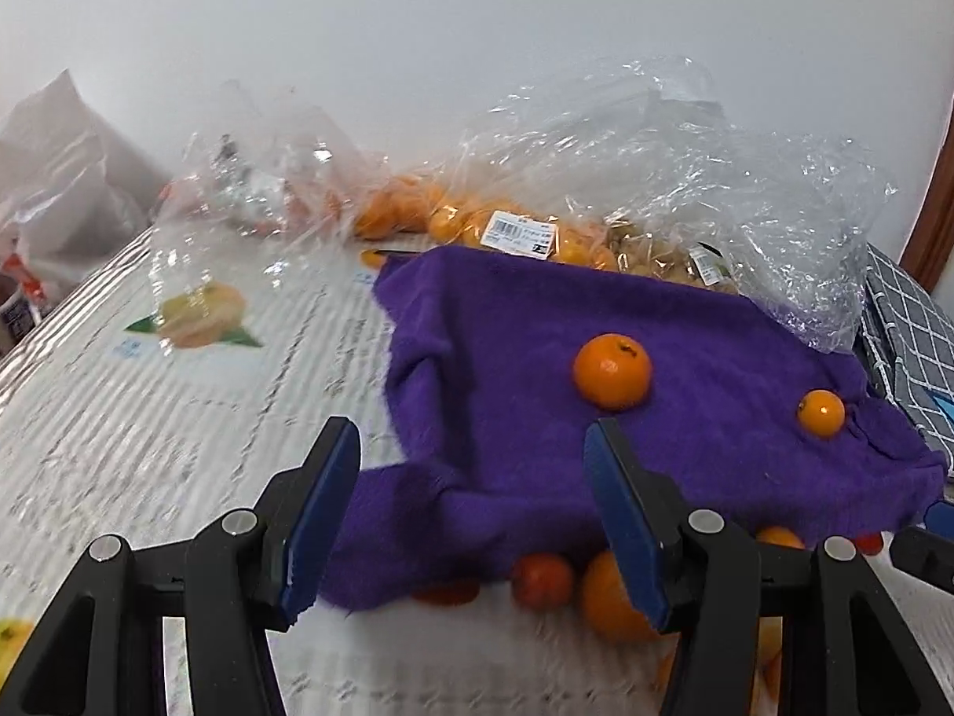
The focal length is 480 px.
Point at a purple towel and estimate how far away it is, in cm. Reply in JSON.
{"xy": [490, 416], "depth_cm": 23.6}
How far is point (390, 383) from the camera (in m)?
0.205
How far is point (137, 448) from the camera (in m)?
0.171
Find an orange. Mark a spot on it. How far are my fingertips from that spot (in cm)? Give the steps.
Where the fingertips would meet: at (472, 430), depth ≈ 13.1 cm
Orange: at (612, 370), depth ≈ 24.1 cm
Forward = object depth − fingertip depth = 24.1 − 13.1 = 11.0 cm
Right of the fingertips ≈ 7.2 cm
Down from the fingertips ≈ -0.1 cm
Distance = √(forward² + right² + down²) = √(11.0² + 7.2² + (-0.1)²) = 13.1 cm
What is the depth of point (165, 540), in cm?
14.0
